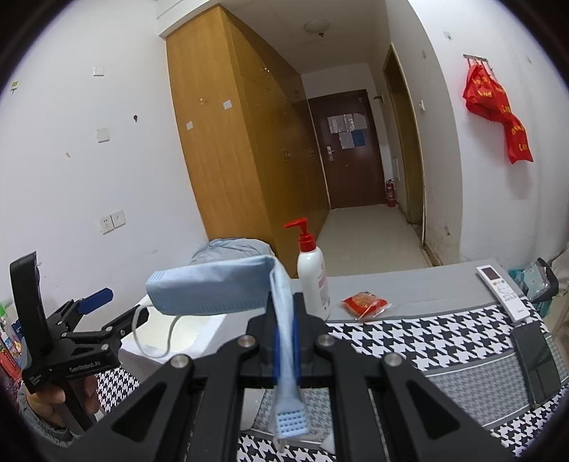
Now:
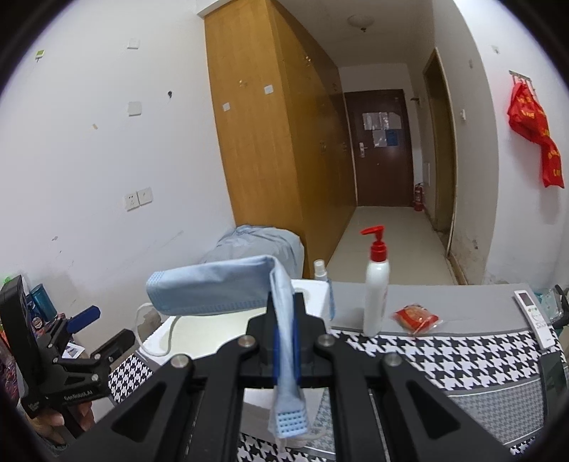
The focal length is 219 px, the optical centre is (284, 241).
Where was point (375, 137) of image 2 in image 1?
[341, 140]
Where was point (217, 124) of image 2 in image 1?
[182, 143]
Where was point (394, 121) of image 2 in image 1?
[360, 121]
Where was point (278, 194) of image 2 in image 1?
[245, 205]
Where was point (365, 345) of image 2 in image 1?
hidden
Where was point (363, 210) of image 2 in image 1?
[337, 213]
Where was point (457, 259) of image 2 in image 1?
[431, 247]
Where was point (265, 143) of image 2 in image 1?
[228, 157]
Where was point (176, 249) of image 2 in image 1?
[152, 268]
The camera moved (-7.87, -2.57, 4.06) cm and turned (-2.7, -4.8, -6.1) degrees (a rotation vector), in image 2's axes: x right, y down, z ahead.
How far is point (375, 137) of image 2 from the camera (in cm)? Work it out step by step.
In image 1: (341, 140)
Lens distortion: too large to triangulate
Depth by eye ≈ 309.4 cm
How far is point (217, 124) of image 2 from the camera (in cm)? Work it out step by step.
In image 1: (182, 143)
Lens distortion: too large to triangulate
Depth by eye ≈ 142.0 cm
